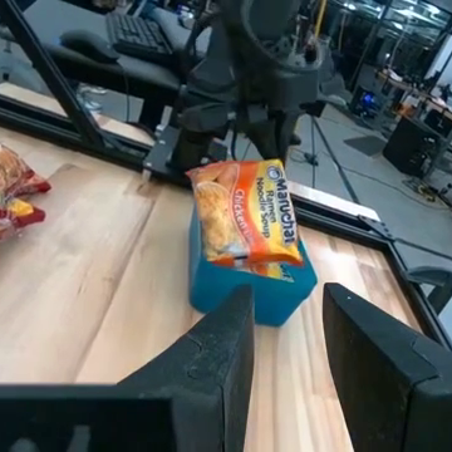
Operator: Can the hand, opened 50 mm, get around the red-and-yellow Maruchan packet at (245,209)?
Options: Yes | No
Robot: No
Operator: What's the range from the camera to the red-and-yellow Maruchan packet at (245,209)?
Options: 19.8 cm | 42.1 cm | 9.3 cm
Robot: 42.1 cm
